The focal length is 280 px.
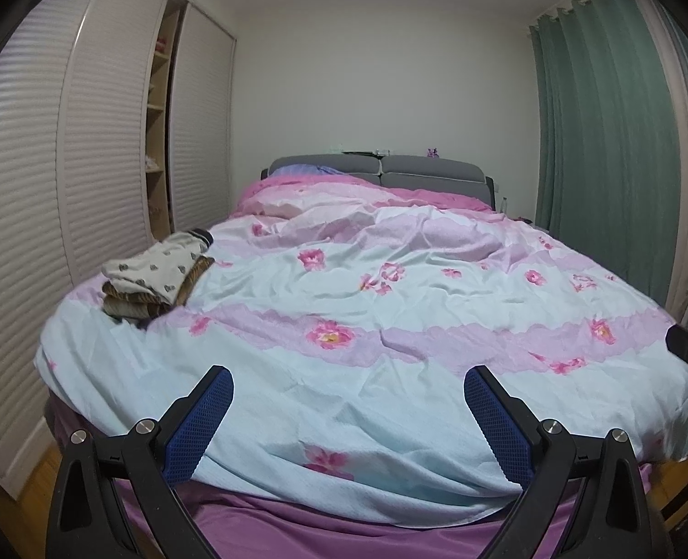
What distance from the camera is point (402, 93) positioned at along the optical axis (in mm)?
2062

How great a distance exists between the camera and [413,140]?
2199 millimetres

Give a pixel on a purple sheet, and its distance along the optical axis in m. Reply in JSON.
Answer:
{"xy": [306, 525], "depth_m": 0.174}

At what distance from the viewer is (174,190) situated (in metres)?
1.60

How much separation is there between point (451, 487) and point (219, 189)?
2.60 metres

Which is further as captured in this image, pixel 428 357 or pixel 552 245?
pixel 552 245

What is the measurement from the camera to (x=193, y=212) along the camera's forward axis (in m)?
1.88

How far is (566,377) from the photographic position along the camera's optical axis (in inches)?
11.65

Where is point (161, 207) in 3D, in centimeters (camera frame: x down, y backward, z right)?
(-50.1, -158.2, -124.8)

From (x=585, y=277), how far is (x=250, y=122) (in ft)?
8.84

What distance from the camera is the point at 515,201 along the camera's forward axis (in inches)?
88.38

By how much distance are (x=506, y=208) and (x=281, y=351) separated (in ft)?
8.62

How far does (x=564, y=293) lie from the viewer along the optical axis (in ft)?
1.72

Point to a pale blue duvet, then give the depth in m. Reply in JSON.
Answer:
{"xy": [352, 297], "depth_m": 0.541}

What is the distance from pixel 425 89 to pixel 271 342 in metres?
2.56

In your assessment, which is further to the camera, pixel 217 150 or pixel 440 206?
pixel 217 150

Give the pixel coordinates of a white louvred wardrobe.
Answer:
[101,138]

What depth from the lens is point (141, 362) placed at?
33.5 cm

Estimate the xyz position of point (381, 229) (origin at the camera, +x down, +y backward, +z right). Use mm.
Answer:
(-126, -697, 93)

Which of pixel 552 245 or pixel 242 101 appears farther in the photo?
pixel 242 101
